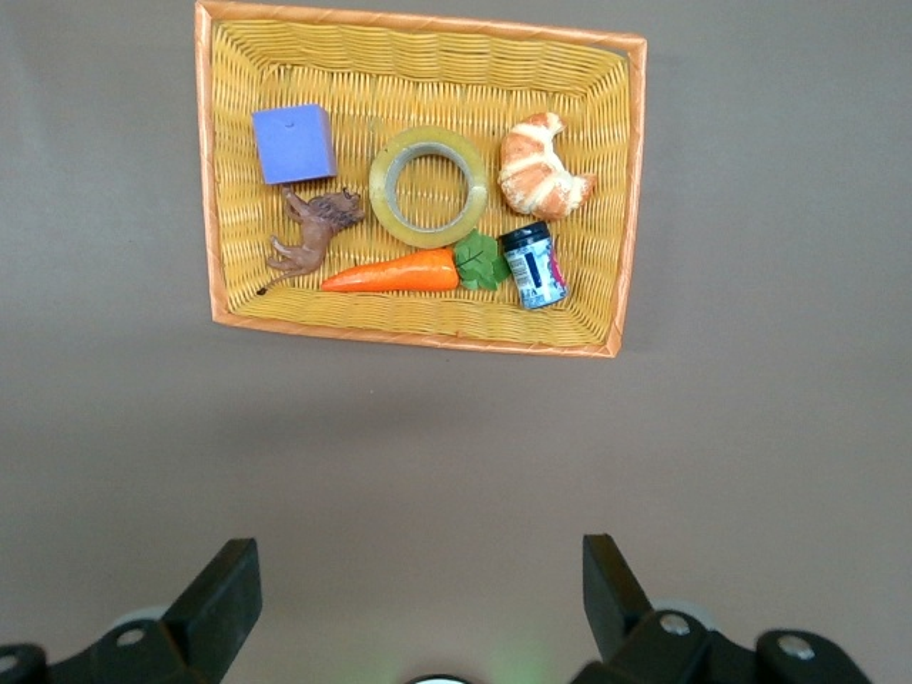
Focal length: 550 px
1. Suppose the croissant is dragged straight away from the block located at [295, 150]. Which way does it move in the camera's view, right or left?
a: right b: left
a
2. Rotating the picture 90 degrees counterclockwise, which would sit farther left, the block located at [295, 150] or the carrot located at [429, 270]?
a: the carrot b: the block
b
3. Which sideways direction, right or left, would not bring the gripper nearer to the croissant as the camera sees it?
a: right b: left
b
